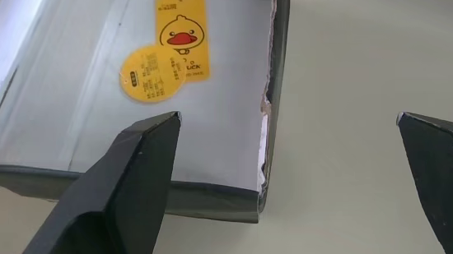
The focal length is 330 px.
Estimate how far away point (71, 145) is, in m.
0.208
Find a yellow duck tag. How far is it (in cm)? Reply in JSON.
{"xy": [179, 14], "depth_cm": 25.4}
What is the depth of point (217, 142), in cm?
20.8
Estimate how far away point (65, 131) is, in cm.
20.5
